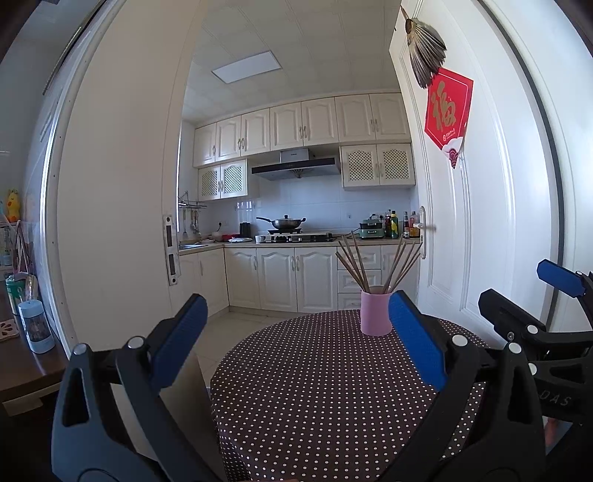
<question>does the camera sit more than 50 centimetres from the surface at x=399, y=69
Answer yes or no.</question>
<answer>Yes.</answer>
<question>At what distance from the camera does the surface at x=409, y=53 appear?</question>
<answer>About 68.7 centimetres.</answer>
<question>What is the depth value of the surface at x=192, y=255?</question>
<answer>Maybe 184.6 centimetres.</answer>
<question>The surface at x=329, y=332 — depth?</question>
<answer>Around 51.4 centimetres.</answer>
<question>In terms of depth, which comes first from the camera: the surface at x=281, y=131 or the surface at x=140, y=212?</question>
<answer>The surface at x=140, y=212.</answer>
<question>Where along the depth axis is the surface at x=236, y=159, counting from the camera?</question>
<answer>249.3 centimetres, roughly.</answer>
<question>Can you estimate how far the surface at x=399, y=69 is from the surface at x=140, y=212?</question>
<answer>Around 130.1 centimetres.</answer>
